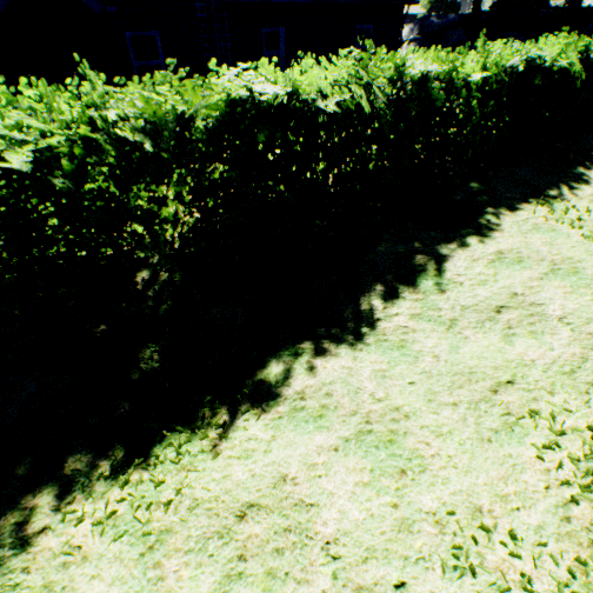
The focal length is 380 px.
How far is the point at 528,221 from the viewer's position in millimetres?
6738

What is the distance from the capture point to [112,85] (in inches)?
478

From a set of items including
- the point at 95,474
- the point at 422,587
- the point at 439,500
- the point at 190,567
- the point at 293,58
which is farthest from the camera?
the point at 293,58

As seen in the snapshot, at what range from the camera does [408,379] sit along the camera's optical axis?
4075 mm

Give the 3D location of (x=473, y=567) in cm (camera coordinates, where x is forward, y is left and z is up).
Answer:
(246, -121, -187)

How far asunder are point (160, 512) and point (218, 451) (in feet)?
2.18

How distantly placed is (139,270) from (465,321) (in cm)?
468

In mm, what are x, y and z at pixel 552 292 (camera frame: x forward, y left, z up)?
(5065, -3449, 36)

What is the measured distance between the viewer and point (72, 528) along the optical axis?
114 inches

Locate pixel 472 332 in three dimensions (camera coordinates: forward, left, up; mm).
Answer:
(4728, -2225, -471)

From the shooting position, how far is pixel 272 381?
13.4 feet

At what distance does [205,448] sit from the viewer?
11.4 feet

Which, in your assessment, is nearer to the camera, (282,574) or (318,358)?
(282,574)

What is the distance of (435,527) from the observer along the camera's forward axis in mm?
2738

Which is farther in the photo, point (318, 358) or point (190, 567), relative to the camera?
point (318, 358)

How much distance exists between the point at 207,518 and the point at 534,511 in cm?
259

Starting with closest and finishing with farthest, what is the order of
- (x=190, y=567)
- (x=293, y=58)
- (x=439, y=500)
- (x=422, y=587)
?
(x=422, y=587)
(x=190, y=567)
(x=439, y=500)
(x=293, y=58)

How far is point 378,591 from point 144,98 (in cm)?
481

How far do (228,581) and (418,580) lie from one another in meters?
1.31

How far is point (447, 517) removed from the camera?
281 centimetres

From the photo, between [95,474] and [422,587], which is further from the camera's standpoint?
[95,474]

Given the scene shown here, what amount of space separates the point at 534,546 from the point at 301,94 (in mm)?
5387

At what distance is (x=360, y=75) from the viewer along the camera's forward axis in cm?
633
